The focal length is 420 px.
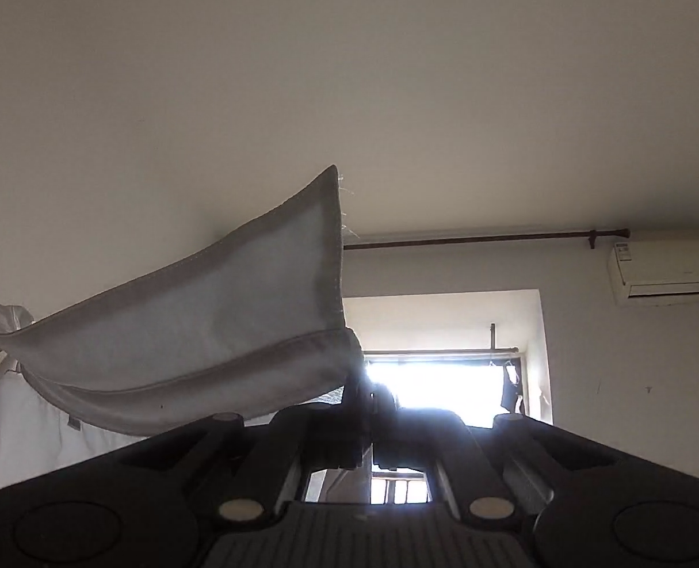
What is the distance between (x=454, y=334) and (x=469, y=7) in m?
1.691

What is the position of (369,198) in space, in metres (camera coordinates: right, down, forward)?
(0.097, -0.414, 2.072)

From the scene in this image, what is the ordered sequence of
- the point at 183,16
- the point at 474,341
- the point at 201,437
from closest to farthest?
the point at 201,437, the point at 183,16, the point at 474,341

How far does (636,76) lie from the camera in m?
1.266

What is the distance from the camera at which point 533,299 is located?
2011mm

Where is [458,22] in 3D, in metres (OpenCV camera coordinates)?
(0.370, -0.916, 1.271)

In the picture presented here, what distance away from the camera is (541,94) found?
1448 millimetres

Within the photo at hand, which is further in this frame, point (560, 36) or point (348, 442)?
point (560, 36)

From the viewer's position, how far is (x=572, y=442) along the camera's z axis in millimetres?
74

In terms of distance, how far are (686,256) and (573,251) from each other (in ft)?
2.037

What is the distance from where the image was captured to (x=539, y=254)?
81.04 inches

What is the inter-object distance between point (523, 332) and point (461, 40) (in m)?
1.565

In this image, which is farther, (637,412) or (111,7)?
(637,412)

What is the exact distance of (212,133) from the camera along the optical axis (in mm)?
1809

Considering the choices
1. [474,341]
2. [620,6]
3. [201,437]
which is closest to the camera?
[201,437]

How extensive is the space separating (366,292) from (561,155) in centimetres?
117.6

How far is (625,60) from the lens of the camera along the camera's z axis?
4.025 feet

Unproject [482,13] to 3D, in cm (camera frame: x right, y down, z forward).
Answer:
(45.1, -93.9, 122.8)

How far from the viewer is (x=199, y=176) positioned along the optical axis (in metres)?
2.043

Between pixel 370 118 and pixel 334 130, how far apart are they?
16.9 centimetres

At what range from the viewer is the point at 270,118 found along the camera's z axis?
1.724 metres

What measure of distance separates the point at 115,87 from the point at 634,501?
81.62 inches

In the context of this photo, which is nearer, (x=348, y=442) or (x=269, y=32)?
(x=348, y=442)
